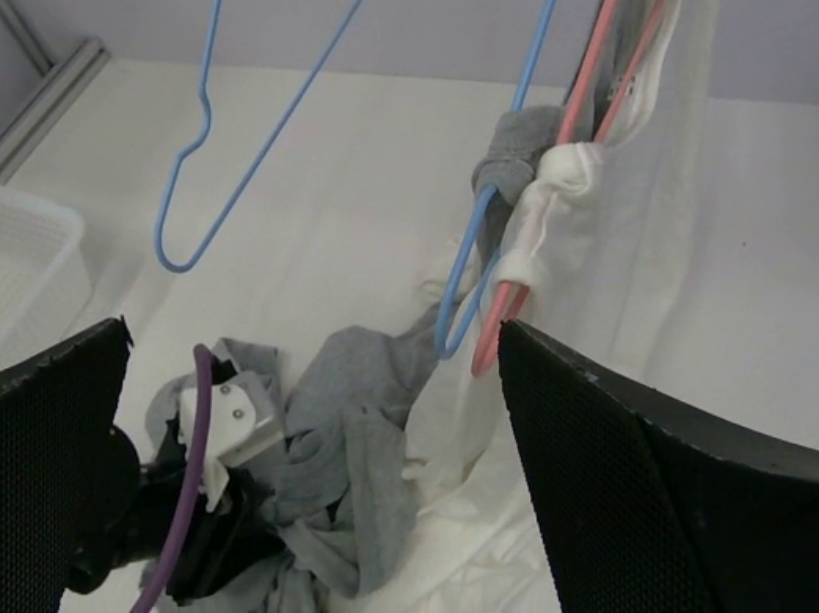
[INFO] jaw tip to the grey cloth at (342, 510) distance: 34cm
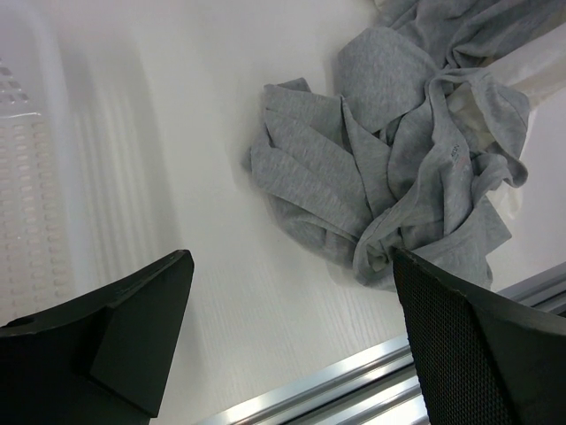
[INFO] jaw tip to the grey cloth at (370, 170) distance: 22cm
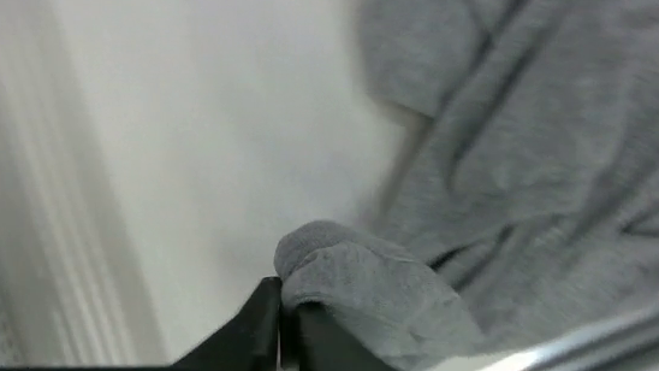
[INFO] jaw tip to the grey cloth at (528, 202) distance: 17cm
